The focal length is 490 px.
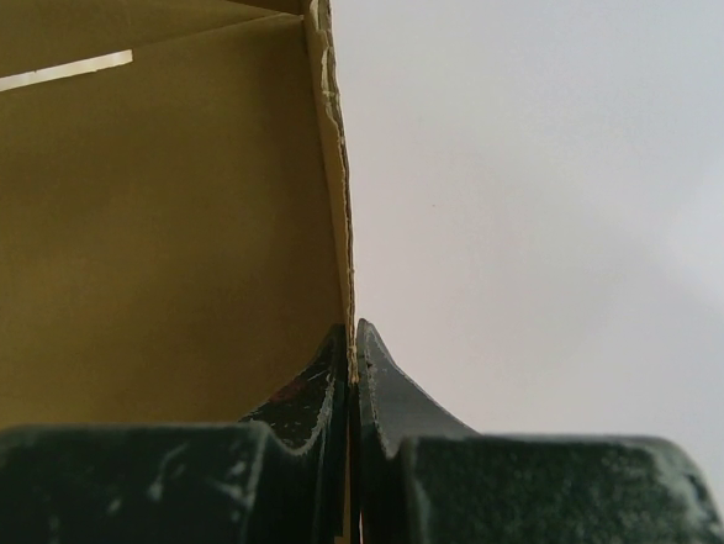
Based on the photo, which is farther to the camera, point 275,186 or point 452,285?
point 452,285

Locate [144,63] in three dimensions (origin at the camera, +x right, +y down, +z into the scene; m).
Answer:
(-0.079, -0.076, 0.174)

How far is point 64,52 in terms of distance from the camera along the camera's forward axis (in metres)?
0.167

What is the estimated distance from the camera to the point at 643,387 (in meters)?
0.503

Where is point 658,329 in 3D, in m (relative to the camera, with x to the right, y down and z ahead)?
(0.299, 0.059, 0.482)

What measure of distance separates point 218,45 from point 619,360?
488 mm

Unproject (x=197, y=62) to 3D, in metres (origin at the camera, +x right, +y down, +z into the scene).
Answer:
(-0.061, -0.078, 0.179)

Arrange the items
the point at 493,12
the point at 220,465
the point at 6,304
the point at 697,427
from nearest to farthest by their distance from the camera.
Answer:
the point at 220,465, the point at 6,304, the point at 493,12, the point at 697,427

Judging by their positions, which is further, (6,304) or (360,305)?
(360,305)

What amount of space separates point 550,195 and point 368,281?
20.4 cm

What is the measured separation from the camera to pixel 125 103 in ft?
0.568

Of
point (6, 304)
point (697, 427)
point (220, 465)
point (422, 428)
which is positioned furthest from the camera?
point (697, 427)

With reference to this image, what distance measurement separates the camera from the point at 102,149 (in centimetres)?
17.2

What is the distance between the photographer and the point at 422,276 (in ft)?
1.675

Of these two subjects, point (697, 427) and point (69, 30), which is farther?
point (697, 427)

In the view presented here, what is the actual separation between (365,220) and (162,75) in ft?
1.105

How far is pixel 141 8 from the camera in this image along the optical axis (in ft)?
0.559

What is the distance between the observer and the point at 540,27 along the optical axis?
0.419 meters

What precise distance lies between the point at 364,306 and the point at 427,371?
0.338 feet

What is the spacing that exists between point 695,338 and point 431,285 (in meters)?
0.269

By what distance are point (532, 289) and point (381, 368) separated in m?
0.422

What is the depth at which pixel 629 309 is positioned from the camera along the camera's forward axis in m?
0.480

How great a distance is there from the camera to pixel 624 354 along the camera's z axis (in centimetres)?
49.6
